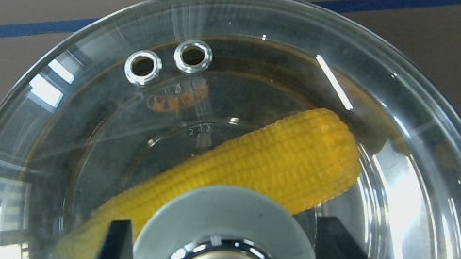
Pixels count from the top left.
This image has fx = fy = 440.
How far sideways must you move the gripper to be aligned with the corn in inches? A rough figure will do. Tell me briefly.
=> Should be 2in to the right.
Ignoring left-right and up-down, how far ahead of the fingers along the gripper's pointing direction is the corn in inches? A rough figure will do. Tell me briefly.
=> 3in or so.
